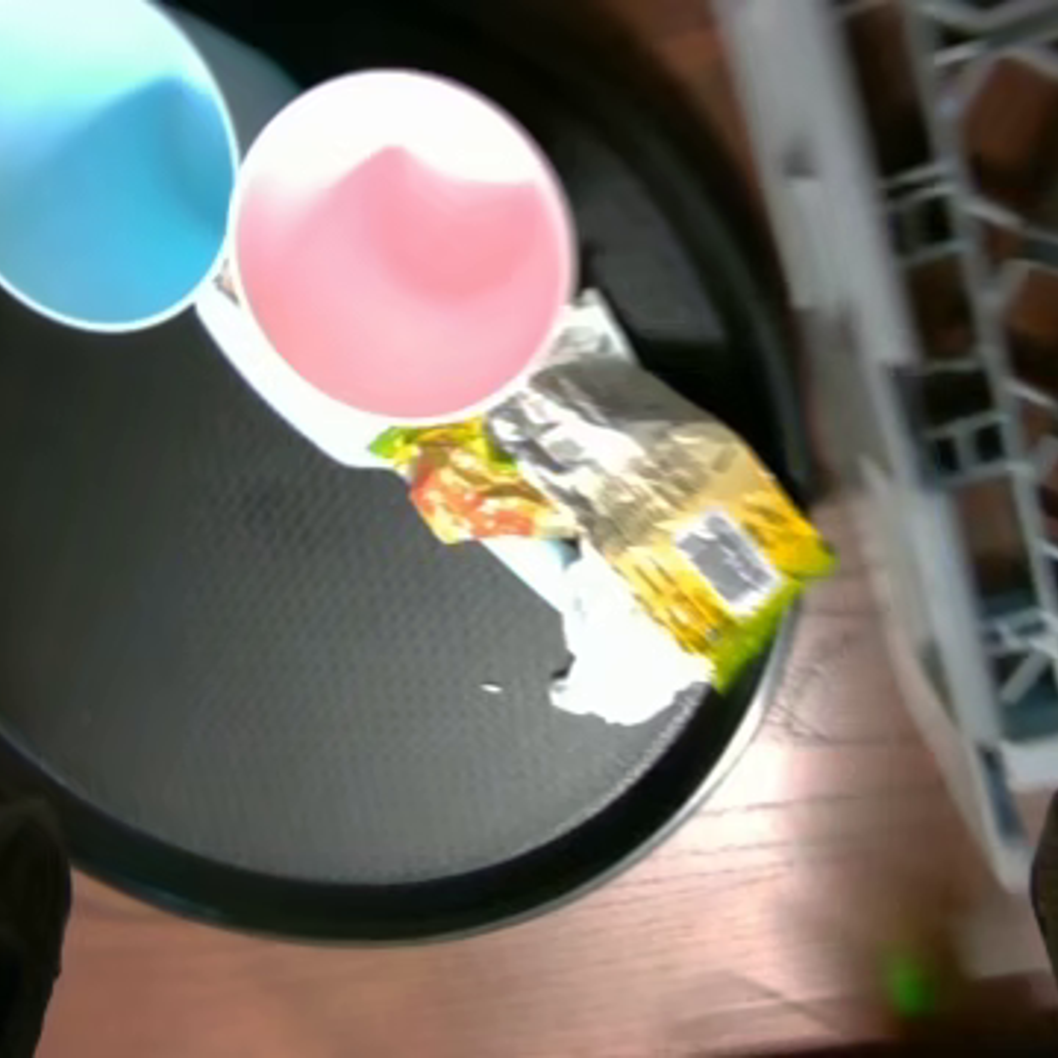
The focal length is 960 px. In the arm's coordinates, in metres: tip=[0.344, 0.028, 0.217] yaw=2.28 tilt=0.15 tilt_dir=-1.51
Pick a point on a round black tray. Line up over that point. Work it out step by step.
Round black tray: at (168, 630)
Spot straight below the gripper: (636, 428)
Gap right in the picture ~ -0.174 m
Gap up in the picture ~ -0.091 m
Picture right, in the arm's axes = (cos(yaw), sin(yaw)) = (cos(2.28), sin(2.28)) = (-0.651, 0.759)
Picture up, in the arm's axes = (-sin(yaw), cos(yaw)) = (-0.759, -0.651)
Move = gap right * picture right + gap up * picture up = -0.174 * (-0.651, 0.759) + (-0.091) * (-0.759, -0.651) = (0.182, -0.073) m
Target = tip + move = (0.344, 0.028) + (0.182, -0.073) = (0.526, -0.045) m
Length of the move = sqrt(0.182**2 + (-0.073)**2) = 0.196 m
Lined up before the move (within 0.02 m)? 0.196 >= 0.02, so no
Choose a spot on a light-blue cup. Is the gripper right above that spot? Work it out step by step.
Light-blue cup: at (98, 104)
Spot straight below the gripper: (636, 428)
Gap right in the picture ~ -0.148 m
Gap up in the picture ~ 0.087 m
Picture right, in the arm's axes = (cos(yaw), sin(yaw)) = (cos(2.28), sin(2.28)) = (-0.651, 0.759)
Picture up, in the arm's axes = (-sin(yaw), cos(yaw)) = (-0.759, -0.651)
Move = gap right * picture right + gap up * picture up = -0.148 * (-0.651, 0.759) + 0.087 * (-0.759, -0.651) = (0.030, -0.169) m
Target = tip + move = (0.344, 0.028) + (0.030, -0.169) = (0.374, -0.141) m
Length of the move = sqrt(0.030**2 + (-0.169)**2) = 0.172 m
Lined up (within 0.02 m)? 0.172 >= 0.02, so no
